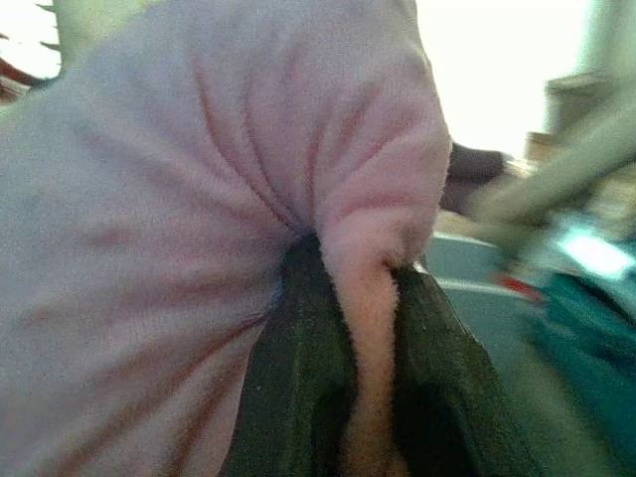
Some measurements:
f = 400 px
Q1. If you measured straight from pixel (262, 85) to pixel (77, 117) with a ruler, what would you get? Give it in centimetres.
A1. 4.5

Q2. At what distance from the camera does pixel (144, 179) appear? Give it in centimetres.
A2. 9.0

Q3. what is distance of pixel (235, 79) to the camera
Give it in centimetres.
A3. 9.2

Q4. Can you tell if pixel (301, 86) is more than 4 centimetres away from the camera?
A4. Yes.

